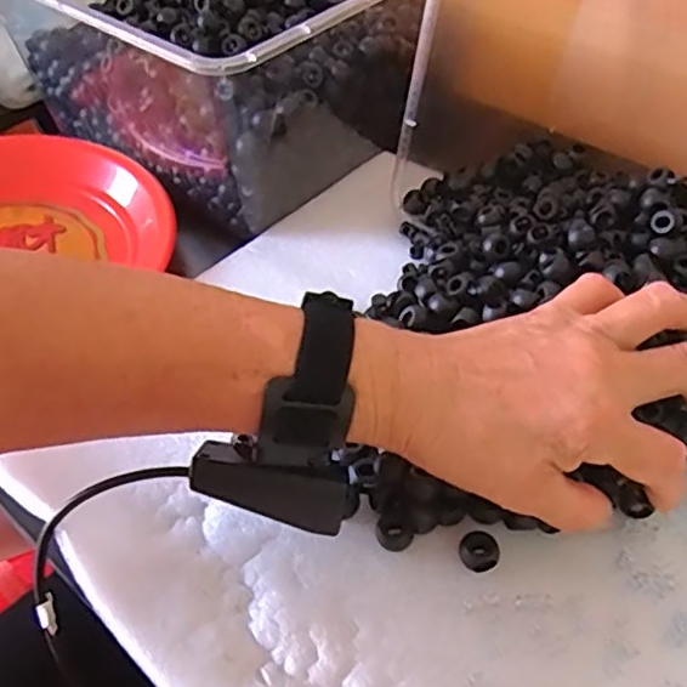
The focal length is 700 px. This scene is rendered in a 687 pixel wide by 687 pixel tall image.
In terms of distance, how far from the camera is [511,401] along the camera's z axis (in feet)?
0.911

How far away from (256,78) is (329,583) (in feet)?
1.072

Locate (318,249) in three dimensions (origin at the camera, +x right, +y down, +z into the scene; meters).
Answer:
(-0.017, -0.066, 0.489)

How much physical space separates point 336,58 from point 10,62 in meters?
0.329

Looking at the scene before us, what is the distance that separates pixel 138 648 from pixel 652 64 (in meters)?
0.481

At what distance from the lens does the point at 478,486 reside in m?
0.285

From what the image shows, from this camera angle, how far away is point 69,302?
261 millimetres

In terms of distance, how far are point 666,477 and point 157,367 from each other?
21.3 centimetres

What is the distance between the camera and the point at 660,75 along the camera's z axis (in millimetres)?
487

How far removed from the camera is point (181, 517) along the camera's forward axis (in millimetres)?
352

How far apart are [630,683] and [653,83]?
39.4 centimetres

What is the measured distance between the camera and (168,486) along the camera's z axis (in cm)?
35.8

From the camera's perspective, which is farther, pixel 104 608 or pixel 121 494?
pixel 121 494

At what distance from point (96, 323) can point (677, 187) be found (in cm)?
39.3

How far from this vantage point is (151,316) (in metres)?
0.268

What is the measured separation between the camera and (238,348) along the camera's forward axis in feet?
0.886

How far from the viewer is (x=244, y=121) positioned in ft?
1.470

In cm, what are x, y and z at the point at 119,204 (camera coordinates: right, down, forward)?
(-15.4, -9.6, 48.4)

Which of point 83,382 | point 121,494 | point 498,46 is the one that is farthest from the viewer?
point 498,46

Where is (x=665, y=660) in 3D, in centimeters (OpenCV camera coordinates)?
(13.4, 13.2, 29.2)

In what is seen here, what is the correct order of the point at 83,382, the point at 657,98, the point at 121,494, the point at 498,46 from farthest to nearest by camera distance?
the point at 498,46 → the point at 657,98 → the point at 121,494 → the point at 83,382

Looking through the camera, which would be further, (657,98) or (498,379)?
(657,98)

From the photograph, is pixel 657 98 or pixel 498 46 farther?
pixel 498 46
